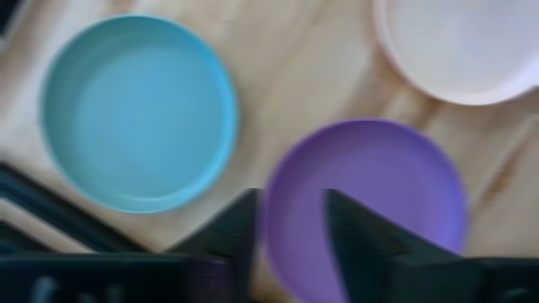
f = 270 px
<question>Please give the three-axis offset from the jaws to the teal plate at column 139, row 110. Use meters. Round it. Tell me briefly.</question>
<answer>I'd say 0.14 metres left, 0.00 metres up and 0.17 metres forward.</answer>
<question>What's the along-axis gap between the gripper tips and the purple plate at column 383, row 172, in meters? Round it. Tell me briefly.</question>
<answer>Approximately 0.16 metres.</answer>
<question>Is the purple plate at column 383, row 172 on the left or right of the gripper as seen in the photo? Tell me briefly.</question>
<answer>From what I can see, right.</answer>
